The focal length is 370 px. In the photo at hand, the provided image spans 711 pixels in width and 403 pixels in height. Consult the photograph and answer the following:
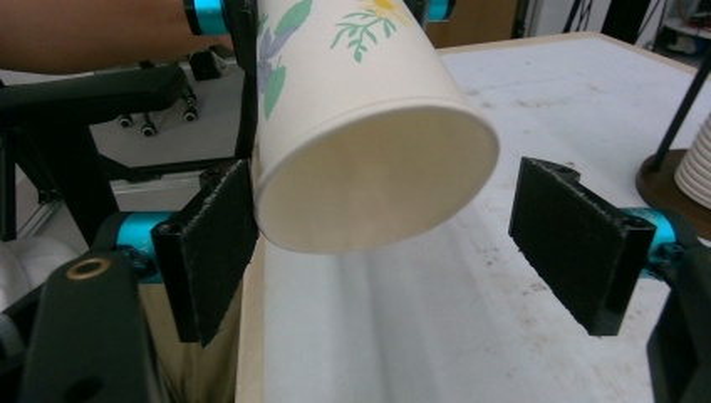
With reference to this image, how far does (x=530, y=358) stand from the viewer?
7.23 inches

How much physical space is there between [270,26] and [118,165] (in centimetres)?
166.6

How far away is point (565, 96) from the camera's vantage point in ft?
1.350

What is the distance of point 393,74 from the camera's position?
0.258 feet

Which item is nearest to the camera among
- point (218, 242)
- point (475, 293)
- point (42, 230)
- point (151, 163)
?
point (218, 242)

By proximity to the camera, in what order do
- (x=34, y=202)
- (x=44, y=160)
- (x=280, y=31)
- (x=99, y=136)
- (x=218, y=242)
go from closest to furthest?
(x=218, y=242) → (x=280, y=31) → (x=44, y=160) → (x=34, y=202) → (x=99, y=136)

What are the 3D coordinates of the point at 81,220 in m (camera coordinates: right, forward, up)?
(-0.359, 0.474, -0.026)

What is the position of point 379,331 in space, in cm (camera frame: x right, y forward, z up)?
(1.4, 20.2, -7.2)

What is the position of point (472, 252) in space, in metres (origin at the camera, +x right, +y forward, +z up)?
(0.078, 0.241, -0.034)

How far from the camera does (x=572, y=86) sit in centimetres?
43.1

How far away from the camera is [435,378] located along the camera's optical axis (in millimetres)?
180

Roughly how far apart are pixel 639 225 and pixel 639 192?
26.3 cm

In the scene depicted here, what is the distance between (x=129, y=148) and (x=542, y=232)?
6.804ft

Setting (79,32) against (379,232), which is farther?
(79,32)

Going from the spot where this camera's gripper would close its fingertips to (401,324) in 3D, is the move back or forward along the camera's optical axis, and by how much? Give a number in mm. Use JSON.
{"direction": "forward", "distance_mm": 91}

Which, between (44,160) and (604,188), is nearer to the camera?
(604,188)

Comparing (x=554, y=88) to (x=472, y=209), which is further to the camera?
(x=554, y=88)

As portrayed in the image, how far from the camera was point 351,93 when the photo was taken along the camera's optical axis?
0.256 ft

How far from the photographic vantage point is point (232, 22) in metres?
0.118

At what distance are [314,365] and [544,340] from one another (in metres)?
0.121

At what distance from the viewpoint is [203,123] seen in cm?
194.9

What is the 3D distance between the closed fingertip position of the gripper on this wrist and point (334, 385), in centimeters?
11.1

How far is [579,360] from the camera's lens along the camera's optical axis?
0.182 metres

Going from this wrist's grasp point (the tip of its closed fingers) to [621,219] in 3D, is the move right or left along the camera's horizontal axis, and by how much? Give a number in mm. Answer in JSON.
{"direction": "right", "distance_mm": 42}

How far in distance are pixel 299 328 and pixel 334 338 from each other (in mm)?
22

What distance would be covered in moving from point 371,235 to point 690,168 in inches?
10.40

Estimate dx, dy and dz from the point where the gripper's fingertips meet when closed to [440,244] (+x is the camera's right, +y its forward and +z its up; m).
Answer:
(0.049, 0.137, -0.023)
